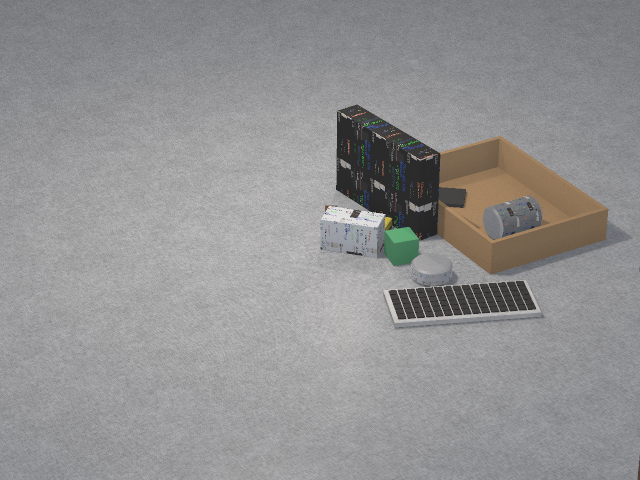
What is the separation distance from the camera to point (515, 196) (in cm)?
490.8

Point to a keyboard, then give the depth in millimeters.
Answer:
[461,303], 4476 millimeters

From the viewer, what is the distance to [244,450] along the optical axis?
404.5 centimetres

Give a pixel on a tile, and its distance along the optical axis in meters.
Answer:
[452, 196], 4.889 meters

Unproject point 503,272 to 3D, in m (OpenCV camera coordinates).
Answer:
(0.383, 0.068, 4.620)

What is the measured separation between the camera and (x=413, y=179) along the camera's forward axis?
4675 millimetres

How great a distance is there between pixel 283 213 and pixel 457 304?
0.543 meters

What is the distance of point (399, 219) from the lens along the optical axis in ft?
15.622

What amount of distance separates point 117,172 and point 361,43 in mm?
913

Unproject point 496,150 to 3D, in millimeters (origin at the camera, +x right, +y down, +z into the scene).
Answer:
(399, -202, 5007)

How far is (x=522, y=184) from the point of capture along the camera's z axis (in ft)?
16.267

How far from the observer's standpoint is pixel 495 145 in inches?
196.82

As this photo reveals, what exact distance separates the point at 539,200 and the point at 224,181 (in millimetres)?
704

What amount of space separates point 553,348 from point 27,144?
1.431 meters

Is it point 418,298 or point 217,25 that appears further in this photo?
point 217,25

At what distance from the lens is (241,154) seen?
200.06 inches

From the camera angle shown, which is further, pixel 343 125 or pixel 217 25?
pixel 217 25

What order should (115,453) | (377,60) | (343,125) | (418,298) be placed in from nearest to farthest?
1. (115,453)
2. (418,298)
3. (343,125)
4. (377,60)

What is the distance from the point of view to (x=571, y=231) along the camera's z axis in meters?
4.681
